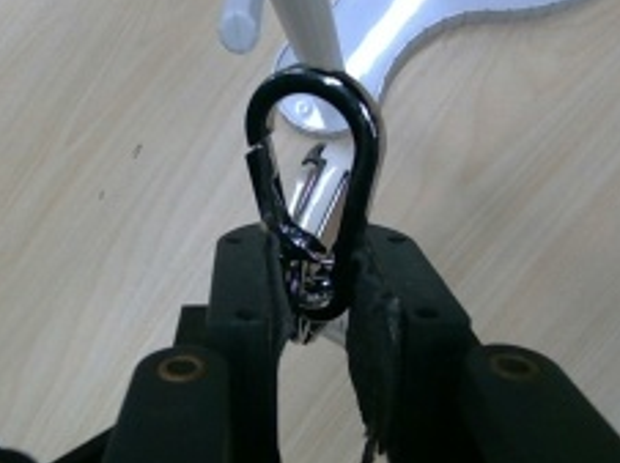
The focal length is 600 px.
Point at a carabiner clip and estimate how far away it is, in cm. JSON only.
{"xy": [316, 264], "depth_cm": 10.7}
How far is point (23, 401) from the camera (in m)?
0.348
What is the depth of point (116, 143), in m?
0.342
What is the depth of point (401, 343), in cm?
7.6
